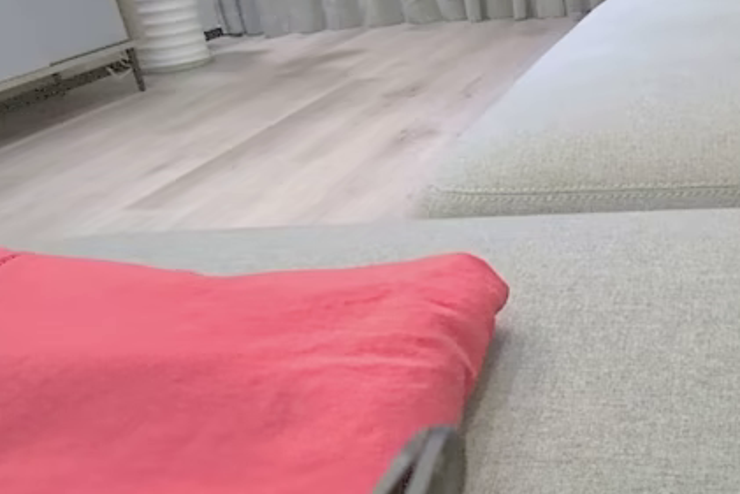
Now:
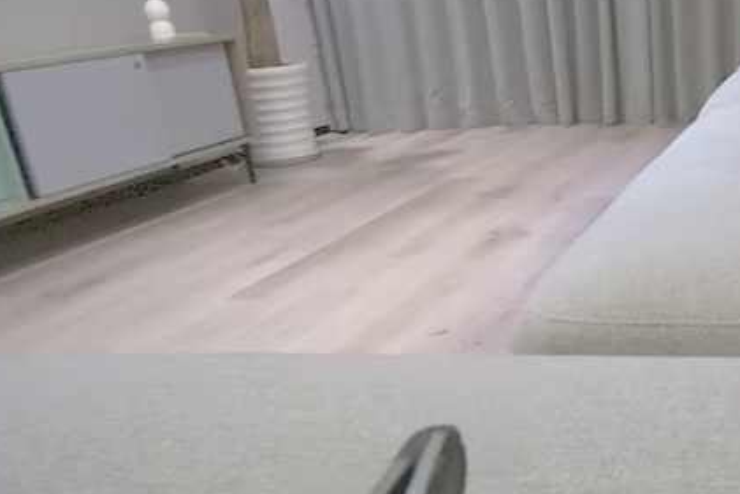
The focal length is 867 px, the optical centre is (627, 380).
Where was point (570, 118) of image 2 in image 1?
[478, 14]
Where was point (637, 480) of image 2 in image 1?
[524, 310]
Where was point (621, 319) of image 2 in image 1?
[522, 187]
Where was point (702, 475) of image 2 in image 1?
[588, 303]
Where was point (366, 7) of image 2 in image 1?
out of view
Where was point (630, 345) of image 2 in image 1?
[532, 214]
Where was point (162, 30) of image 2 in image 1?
out of view
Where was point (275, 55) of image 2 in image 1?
out of view
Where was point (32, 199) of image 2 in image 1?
out of view
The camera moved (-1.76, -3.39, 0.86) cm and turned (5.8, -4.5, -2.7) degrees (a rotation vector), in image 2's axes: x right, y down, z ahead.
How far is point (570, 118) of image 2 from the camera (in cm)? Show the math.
In image 1: (478, 14)
Lens distortion: small
Corrected for the turn = (478, 14) rotated by (-5.8, 4.5, 2.7) degrees = (566, 112)
Disparity in y = 112 - 118 = -6 px, too small to triangulate
Depth by eye: about 378.5 cm
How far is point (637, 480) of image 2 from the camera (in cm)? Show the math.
In image 1: (524, 310)
Lens distortion: small
Corrected for the turn = (524, 310) rotated by (-5.8, 4.5, 2.7) degrees = (594, 395)
Disparity in y = 395 - 480 = -85 px
Pixels from centre = 395 - 380 = 15 px
Depth = (focal length * move down - pixels from centre * move ahead) / disparity = (867 * (-3.39) - 15 * 0.86) / (-85) = (-2939.13 - 12.9) / (-85) = -2952.03 / (-85) = 34.7 cm
